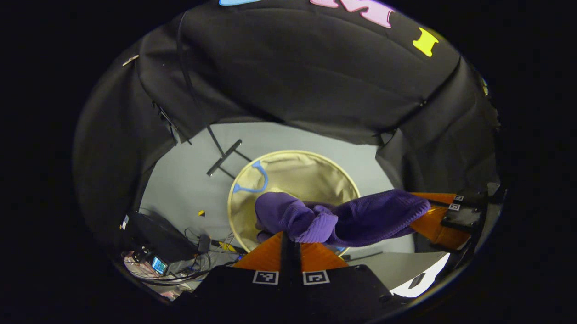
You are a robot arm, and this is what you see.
pixel (362, 72) compared to pixel (297, 118), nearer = pixel (362, 72)
farther one between pixel (230, 97) and pixel (258, 138) = pixel (258, 138)
distance camera to pixel (400, 123) = 75.4 centimetres
nearer to lens (pixel (377, 245) / pixel (383, 159)) = pixel (377, 245)
Distance (pixel (400, 123), pixel (297, 118)) = 71.2 centimetres
